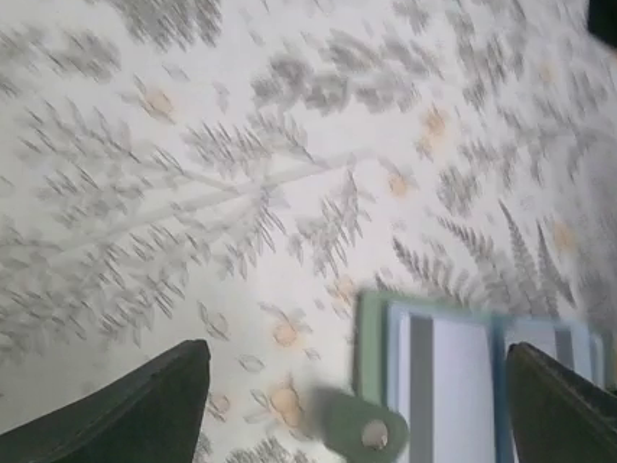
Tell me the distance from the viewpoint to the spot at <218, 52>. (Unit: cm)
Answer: 25.1
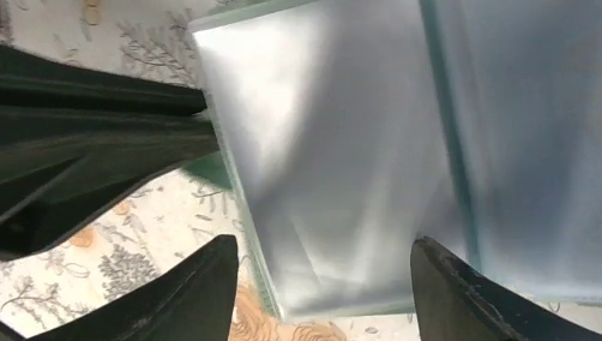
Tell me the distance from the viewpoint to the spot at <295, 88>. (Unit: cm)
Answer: 14.8
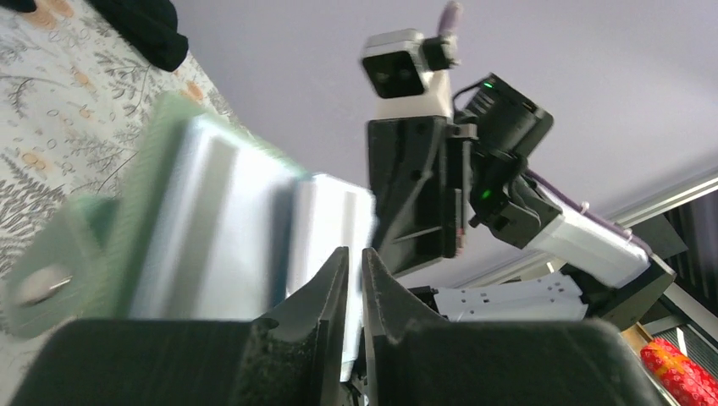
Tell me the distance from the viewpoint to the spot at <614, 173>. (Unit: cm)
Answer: 72.9
